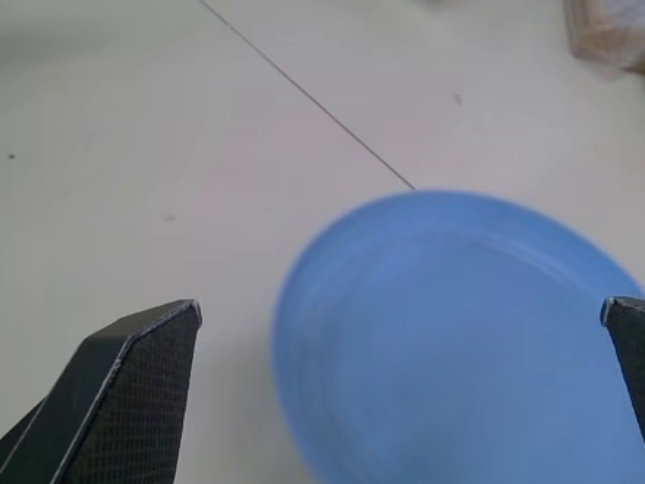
what is distance between pixel (x=151, y=241) and pixel (x=292, y=409)
(in mm) Answer: Straight line: 120 mm.
How much distance separates the camera from pixel (x=292, y=409) (mm)? Answer: Its depth is about 222 mm.
How far does the camera sit from pixel (x=446, y=390) (mm)? Answer: Roughly 263 mm from the viewpoint.
In three-dimensional space, how far apart are pixel (x=541, y=219) and pixel (x=144, y=396) (mm)? Answer: Around 279 mm.
Does the camera see pixel (x=164, y=233) at a greater distance than pixel (x=144, y=396)? Answer: yes
